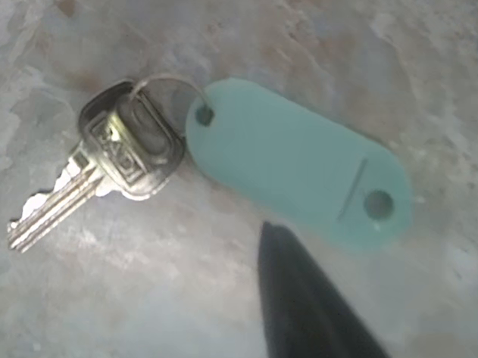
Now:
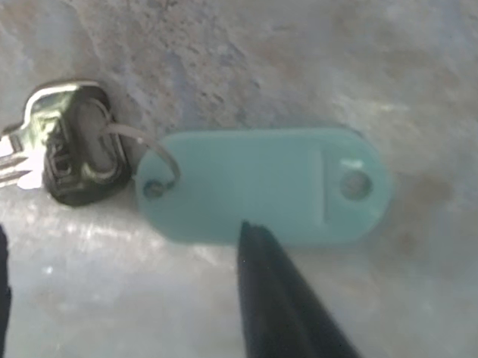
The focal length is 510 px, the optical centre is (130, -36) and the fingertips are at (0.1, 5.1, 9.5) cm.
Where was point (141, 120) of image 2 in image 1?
[457, 164]
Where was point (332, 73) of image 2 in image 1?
out of view
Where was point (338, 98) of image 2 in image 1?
out of view
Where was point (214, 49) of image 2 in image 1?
out of view
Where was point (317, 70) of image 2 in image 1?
out of view
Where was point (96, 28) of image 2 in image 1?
[417, 69]
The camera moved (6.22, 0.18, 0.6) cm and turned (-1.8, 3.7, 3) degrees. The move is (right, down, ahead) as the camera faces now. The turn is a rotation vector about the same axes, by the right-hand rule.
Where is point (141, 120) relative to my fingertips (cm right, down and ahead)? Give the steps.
Match in image 1: (457, 164)
Lens distortion: small
Corrected for the turn = (457, 164) rotated by (1.8, -3.7, -3) degrees = (418, 123)
Disparity in x = 418 - 141 = 277 px
Pixels from centre = 418 - 130 = 288 px
Depth = (focal length · move right - pixels from centre · move ahead) / disparity = (510 · 6.22 - 288 · 0.6) / 277 = (3172.2 - 172.8) / 277 = 2999.4 / 277 = 10.8 cm
Right of the camera ≈ 0.2 cm
Down from the camera ≈ 3.1 cm
From the fingertips = (right, down, depth) - fingertips = (0.2, 3.1, 10.8) - (0.1, 5.1, 9.5) = (0.1, -2.0, 1.3) cm
Between the fingers? no
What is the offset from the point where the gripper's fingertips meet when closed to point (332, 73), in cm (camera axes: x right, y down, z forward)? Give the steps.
Match in image 1: out of view, so can't triangulate
Depth by eye ≈ 10.0 cm
Right of the camera = (x - centre x) · depth / focal length = (332 - 130) · 10.0 / 510 = 4.0 cm
Down from the camera = (y - centre y) · depth / focal length = (73 - (-36)) · 10.0 / 510 = 2.1 cm
From the fingertips = (right, down, depth) - fingertips = (4.0, 2.1, 10.0) - (0.1, 5.1, 9.5) = (3.9, -3.0, 0.5) cm
Between the fingers? no
